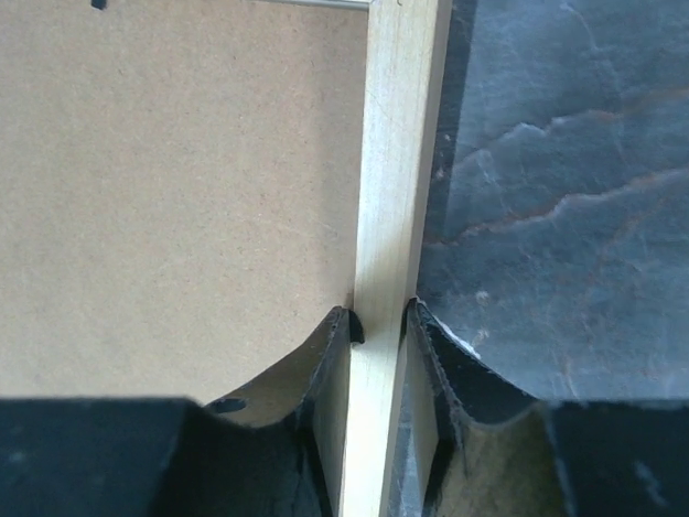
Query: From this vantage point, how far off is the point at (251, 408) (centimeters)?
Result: 7.1 cm
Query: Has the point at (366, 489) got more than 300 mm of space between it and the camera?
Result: no
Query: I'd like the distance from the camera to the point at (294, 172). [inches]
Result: 5.7 in
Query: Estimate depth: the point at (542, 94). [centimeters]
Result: 10.9 cm
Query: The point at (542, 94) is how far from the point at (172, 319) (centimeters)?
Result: 16.2 cm
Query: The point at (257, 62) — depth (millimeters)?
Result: 134 mm
